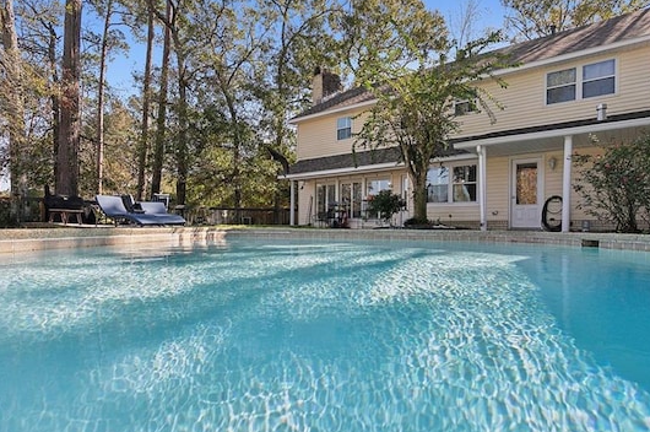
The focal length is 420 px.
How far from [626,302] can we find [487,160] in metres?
9.56

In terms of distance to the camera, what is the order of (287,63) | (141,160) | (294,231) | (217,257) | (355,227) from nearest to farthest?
(217,257) → (294,231) → (355,227) → (141,160) → (287,63)

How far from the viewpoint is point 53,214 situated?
1130cm

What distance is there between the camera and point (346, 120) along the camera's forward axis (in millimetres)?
15737

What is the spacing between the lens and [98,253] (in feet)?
22.8

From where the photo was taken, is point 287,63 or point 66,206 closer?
point 66,206

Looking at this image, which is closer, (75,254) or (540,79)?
(75,254)

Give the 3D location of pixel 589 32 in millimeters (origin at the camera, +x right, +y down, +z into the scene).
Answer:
(7353, -5090, 11765)

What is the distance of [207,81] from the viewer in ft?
58.2

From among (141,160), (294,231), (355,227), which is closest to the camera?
(294,231)

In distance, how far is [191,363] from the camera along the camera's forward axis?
1996 millimetres

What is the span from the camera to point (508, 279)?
13.8 ft

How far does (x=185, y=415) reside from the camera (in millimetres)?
1522

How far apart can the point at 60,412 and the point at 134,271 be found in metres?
3.58

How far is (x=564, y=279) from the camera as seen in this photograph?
13.7ft

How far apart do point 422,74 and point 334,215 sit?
596cm

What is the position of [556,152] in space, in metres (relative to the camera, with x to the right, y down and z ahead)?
(5.98, -1.63, 10.85)

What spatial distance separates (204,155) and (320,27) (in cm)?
791

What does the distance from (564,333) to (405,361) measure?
1.06m

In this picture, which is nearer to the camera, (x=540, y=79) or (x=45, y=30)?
(x=540, y=79)

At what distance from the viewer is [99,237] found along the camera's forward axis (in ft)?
26.3

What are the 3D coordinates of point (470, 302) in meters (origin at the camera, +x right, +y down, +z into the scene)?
(1.12, 0.67, 3.22)

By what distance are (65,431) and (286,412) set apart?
2.45 ft
